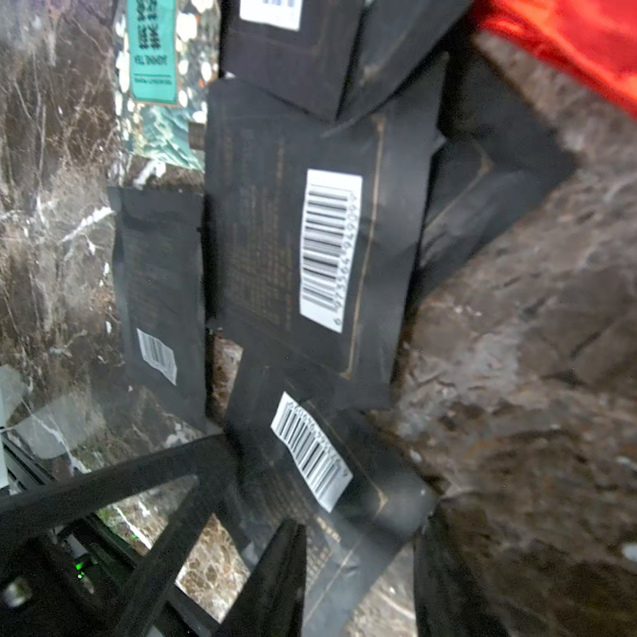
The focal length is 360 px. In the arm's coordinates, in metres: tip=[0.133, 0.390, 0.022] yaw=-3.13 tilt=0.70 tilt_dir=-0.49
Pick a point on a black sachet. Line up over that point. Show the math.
Black sachet: pixel (315, 458)
Spot straight below the gripper: (379, 509)
Gap right in the image ≈ -0.025 m
Gap up in the image ≈ 0.007 m
Image right, in the arm's axes = (cos(yaw), sin(yaw)) = (cos(-3.13), sin(-3.13)) = (-1.000, -0.012)
Image up, in the arm's axes = (-sin(yaw), cos(yaw)) = (0.012, -1.000)
Move = gap right · image right + gap up · image up = -0.025 · (-1.000, -0.012) + 0.007 · (0.012, -1.000) = (0.025, -0.007) m
New position = tip + move = (0.133, 0.390) + (0.025, -0.007) = (0.158, 0.383) m
Length of the move = √(0.025² + (-0.007)²) = 0.026 m
Already lined up (within 0.02 m)? 0.026 ≥ 0.02, so no
